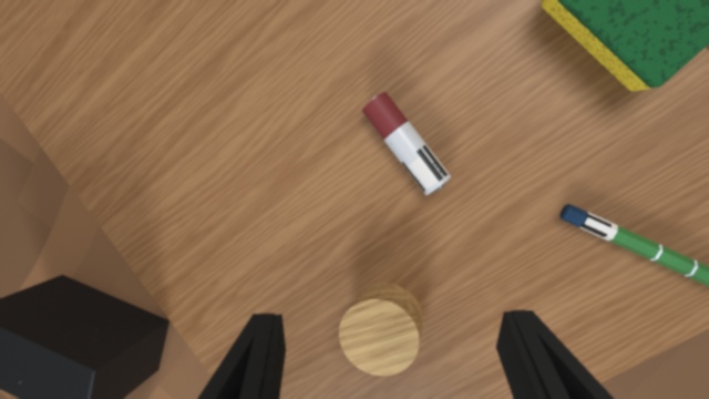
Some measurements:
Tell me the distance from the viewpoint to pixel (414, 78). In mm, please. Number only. 220
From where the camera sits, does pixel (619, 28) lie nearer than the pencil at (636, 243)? Yes.
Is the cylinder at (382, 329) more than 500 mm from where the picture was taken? No.
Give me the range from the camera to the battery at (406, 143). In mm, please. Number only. 211
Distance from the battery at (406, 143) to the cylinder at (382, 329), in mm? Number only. 87
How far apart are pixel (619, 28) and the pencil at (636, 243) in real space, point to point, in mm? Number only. 90
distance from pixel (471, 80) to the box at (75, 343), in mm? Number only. 230
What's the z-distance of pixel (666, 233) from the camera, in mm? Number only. 205
